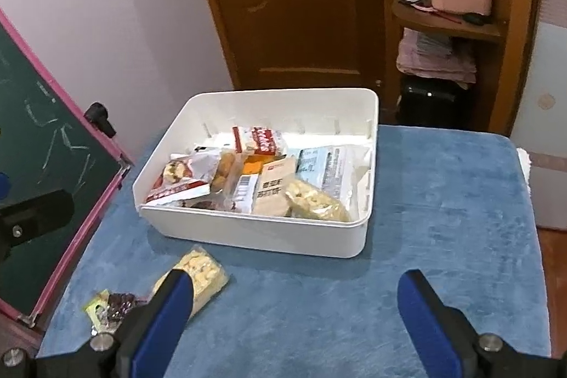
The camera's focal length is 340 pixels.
What's the actual width across the white bin @ (x=319, y=112)?
Options: 32.8cm | 17.2cm
32.8cm
What distance is the white bin @ (x=319, y=112) from the camera at?
Options: 27.0cm | 52.0cm
52.0cm
At what distance from the camera does the green chalkboard @ (x=27, y=131) appear?
Options: 58.4cm | 98.1cm
58.4cm
